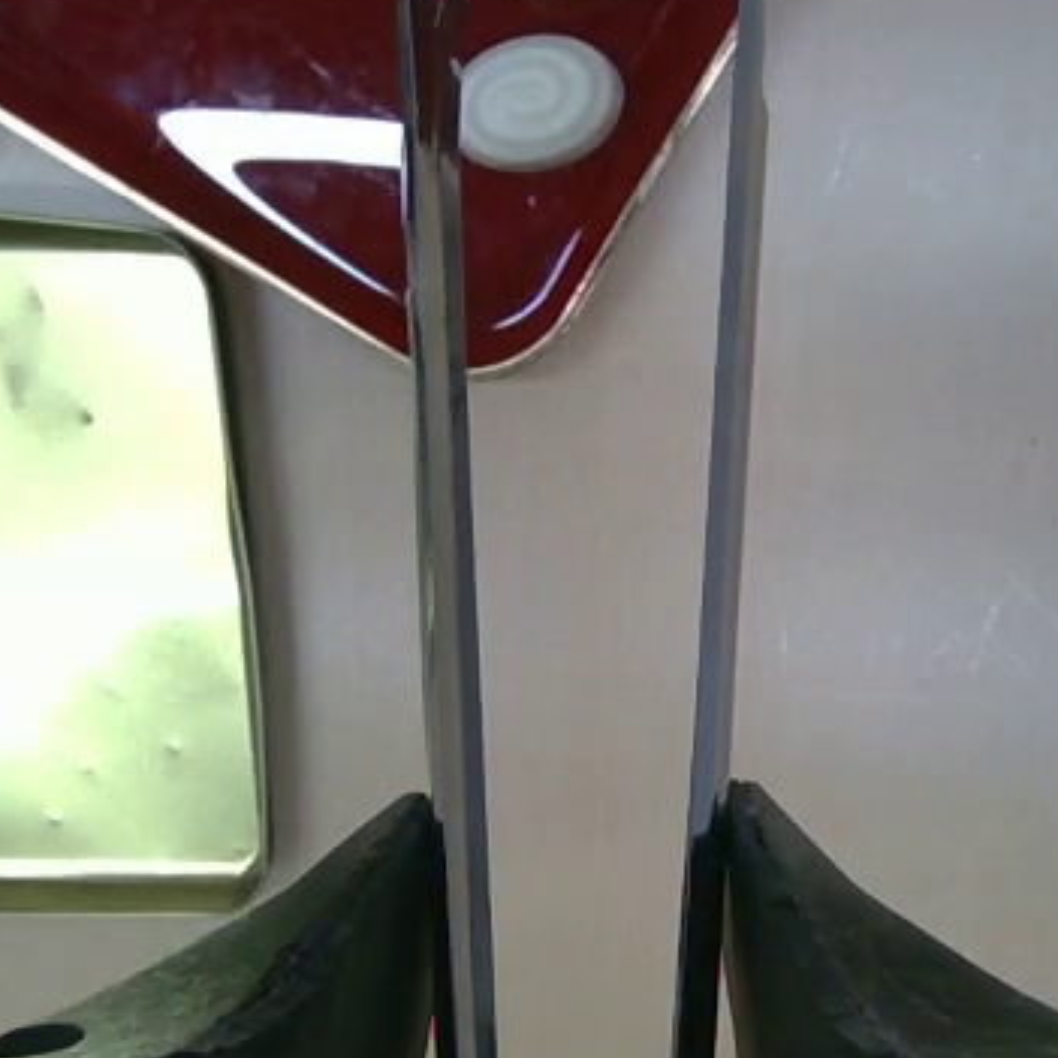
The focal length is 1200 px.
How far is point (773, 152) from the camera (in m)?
0.266
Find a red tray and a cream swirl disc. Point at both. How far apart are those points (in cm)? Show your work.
Red tray: at (85, 37), depth ≈ 25.8 cm
Cream swirl disc: at (541, 94), depth ≈ 24.9 cm
Offset in the image plane ≈ 10.2 cm
Depth offset = 25.8 - 24.9 = 0.9 cm
Total distance = sqrt(offset in the image plane^2 + depth offset^2) = sqrt(10.2^2 + 0.9^2) = 10.2 cm
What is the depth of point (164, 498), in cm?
29.4
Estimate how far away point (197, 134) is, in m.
0.264
